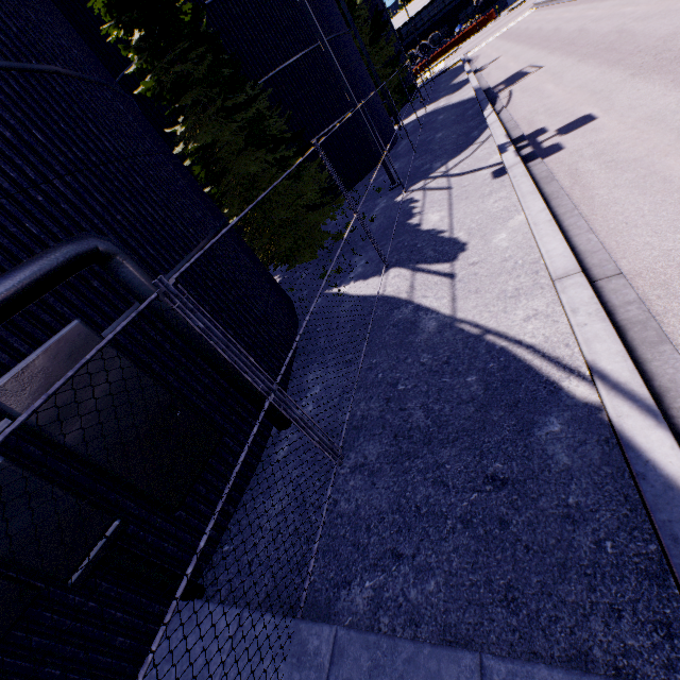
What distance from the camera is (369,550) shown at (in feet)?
11.6

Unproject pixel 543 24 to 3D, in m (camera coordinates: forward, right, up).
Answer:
(23.00, 13.76, 21.31)

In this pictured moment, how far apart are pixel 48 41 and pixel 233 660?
881cm

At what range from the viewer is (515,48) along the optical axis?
22.4 meters

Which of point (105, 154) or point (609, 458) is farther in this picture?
point (105, 154)

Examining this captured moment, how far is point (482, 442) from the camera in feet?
12.7

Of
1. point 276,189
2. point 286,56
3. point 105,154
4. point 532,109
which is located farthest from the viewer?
point 286,56

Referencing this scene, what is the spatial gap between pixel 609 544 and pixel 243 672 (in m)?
3.46

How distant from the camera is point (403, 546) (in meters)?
3.38

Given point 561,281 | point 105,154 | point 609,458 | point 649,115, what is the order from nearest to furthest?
point 609,458 → point 561,281 → point 105,154 → point 649,115

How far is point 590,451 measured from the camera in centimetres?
335

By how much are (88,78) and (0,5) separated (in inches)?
46.4

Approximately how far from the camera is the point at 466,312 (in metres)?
5.93

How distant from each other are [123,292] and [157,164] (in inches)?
133

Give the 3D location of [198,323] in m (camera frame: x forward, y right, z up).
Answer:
(3.34, -1.39, 0.16)

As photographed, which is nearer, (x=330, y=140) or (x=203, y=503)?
(x=203, y=503)

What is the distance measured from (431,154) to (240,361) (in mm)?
14183

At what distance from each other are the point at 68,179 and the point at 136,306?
1.84m

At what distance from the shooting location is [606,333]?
11.8ft

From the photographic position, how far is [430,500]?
3.57m

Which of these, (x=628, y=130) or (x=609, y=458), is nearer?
(x=609, y=458)

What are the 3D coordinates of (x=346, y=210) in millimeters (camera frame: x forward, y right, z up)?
(15195, 309, 5769)

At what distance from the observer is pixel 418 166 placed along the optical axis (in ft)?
45.8
